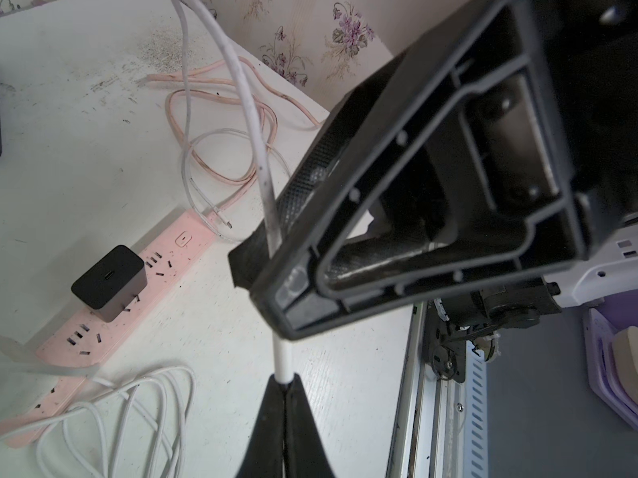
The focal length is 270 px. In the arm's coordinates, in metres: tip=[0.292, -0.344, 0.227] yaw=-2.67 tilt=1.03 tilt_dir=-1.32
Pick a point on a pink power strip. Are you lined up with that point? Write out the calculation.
Pink power strip: pixel (86, 341)
Where the gripper would land if it went straight down: (214, 397)
Error right in the picture ≈ -0.116 m
Error up in the picture ≈ 0.038 m
Picture right, in the arm's axes = (cos(yaw), sin(yaw)) = (cos(-2.67), sin(-2.67)) = (-0.891, -0.454)
Picture up, in the arm's axes = (-sin(yaw), cos(yaw)) = (0.454, -0.891)
Move = error right · picture right + error up · picture up = -0.116 · (-0.891, -0.454) + 0.038 · (0.454, -0.891) = (0.121, 0.019) m
Goal = tip + move = (0.292, -0.344) + (0.121, 0.019) = (0.413, -0.325) m
Length of the move = √(0.121² + 0.019²) = 0.122 m
Lined up (within 0.02 m)? 0.122 ≥ 0.02, so no
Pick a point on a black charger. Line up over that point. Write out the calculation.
Black charger: pixel (107, 288)
Where the gripper would land if it went straight down: (214, 397)
Error right in the picture ≈ -0.099 m
Error up in the picture ≈ 0.067 m
Picture right, in the arm's axes = (cos(yaw), sin(yaw)) = (cos(-2.67), sin(-2.67)) = (-0.891, -0.454)
Picture up, in the arm's axes = (-sin(yaw), cos(yaw)) = (0.454, -0.891)
Move = error right · picture right + error up · picture up = -0.099 · (-0.891, -0.454) + 0.067 · (0.454, -0.891) = (0.119, -0.015) m
Goal = tip + move = (0.292, -0.344) + (0.119, -0.015) = (0.411, -0.359) m
Length of the move = √(0.119² + (-0.015)²) = 0.120 m
Lined up already (within 0.02 m)? 0.120 ≥ 0.02, so no
